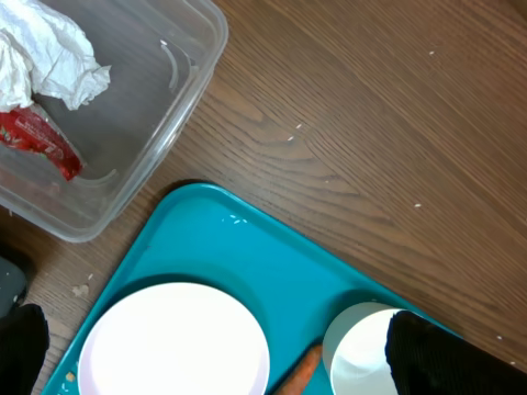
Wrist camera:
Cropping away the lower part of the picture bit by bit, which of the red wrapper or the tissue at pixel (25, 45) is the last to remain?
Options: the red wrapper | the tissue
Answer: the tissue
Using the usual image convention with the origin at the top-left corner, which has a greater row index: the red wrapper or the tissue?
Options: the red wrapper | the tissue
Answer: the red wrapper
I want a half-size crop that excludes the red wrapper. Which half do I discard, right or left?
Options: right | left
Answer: left
